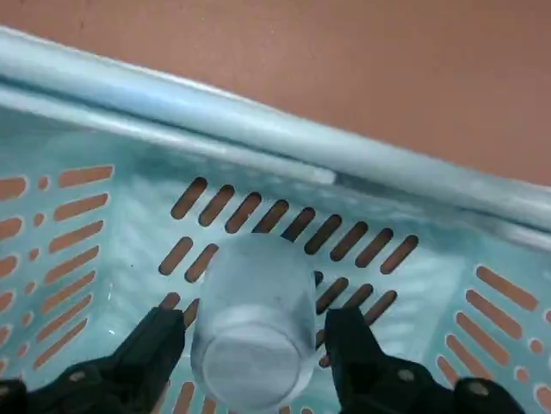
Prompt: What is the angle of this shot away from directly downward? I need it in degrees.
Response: ~11°

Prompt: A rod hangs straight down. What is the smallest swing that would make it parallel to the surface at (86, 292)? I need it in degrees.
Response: ~5°

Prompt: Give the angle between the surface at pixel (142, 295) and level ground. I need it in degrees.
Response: ~0°

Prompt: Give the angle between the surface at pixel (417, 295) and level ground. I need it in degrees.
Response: ~3°

